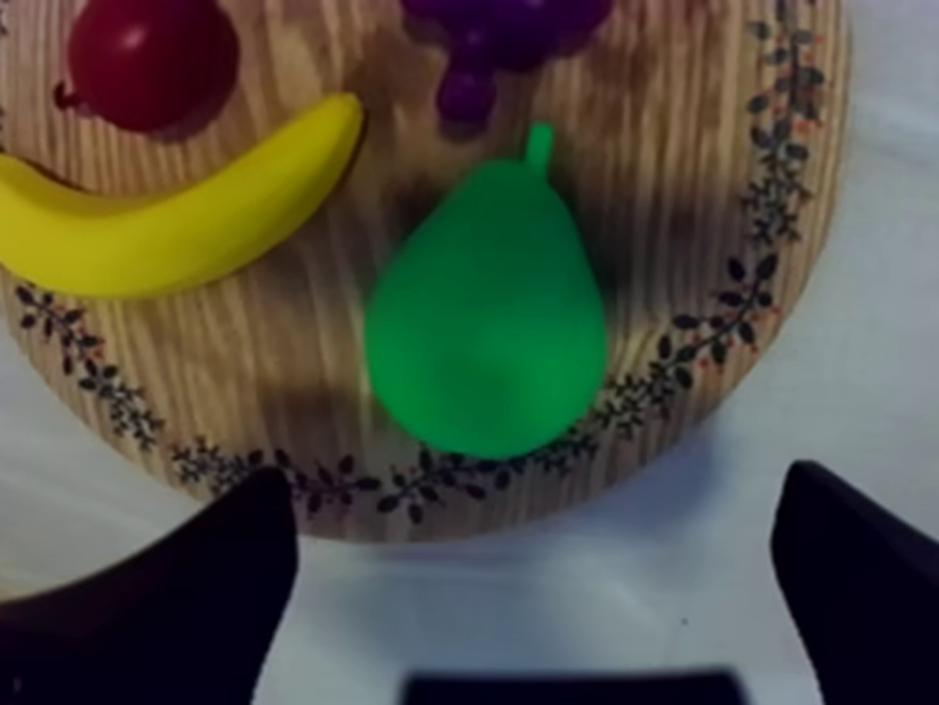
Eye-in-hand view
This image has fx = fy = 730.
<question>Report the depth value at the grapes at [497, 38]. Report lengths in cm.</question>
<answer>18.2 centimeters</answer>
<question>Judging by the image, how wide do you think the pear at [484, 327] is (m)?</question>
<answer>0.069 meters</answer>
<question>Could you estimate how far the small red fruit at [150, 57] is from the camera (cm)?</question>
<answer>18.0 centimeters</answer>
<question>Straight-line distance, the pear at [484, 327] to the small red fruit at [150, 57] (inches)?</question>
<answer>5.1 inches</answer>
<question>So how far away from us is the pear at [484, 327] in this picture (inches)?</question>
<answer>7.7 inches</answer>
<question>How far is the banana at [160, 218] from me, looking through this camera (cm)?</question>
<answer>20.3 centimeters</answer>
